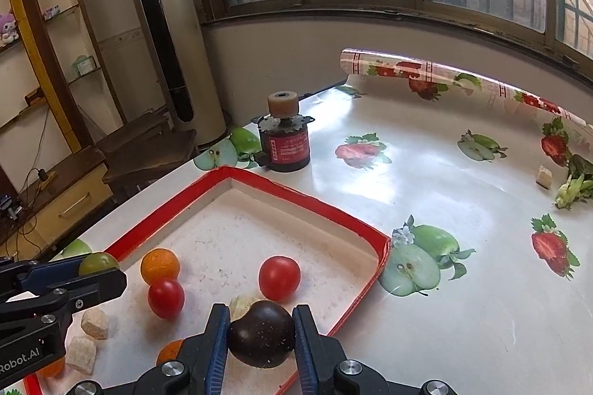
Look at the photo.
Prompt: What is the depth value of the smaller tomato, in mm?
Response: about 214 millimetres

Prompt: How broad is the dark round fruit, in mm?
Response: about 28 millimetres

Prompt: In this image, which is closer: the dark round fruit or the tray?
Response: the dark round fruit

